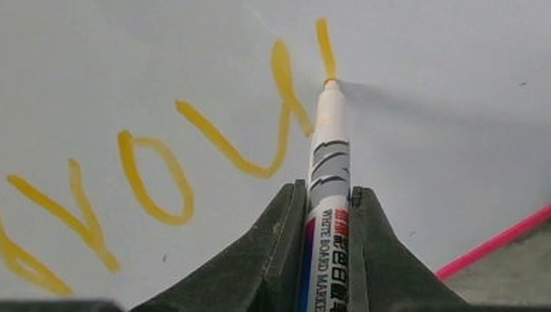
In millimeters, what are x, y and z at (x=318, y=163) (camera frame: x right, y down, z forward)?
(10, 2, 143)

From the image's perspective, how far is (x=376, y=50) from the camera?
18.1 cm

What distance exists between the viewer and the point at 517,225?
23.7cm

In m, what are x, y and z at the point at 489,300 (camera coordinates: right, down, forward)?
(0.094, 0.063, 0.261)

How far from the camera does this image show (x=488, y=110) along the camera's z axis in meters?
0.20

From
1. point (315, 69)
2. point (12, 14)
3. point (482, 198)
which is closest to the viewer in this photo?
point (12, 14)

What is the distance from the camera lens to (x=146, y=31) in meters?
0.17

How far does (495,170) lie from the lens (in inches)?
8.57

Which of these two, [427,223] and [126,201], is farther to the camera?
[427,223]

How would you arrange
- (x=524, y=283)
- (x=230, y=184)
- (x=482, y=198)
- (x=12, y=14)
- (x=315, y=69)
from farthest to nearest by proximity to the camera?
(x=524, y=283)
(x=482, y=198)
(x=230, y=184)
(x=315, y=69)
(x=12, y=14)

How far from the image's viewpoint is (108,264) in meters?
0.21

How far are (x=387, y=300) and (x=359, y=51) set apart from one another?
0.11 m

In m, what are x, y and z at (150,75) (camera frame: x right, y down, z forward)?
(-0.034, -0.023, 0.176)

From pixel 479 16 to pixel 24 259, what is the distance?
16.3 centimetres

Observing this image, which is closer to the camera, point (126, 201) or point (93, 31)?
point (93, 31)

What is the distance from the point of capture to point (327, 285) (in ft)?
0.35

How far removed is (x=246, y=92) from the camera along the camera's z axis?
18.3cm

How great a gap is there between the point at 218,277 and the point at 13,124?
0.11 metres

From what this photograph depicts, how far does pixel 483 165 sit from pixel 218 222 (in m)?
0.10

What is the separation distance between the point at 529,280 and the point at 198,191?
0.15 m

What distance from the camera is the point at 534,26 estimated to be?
184 millimetres

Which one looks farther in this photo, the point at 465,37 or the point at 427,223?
the point at 427,223
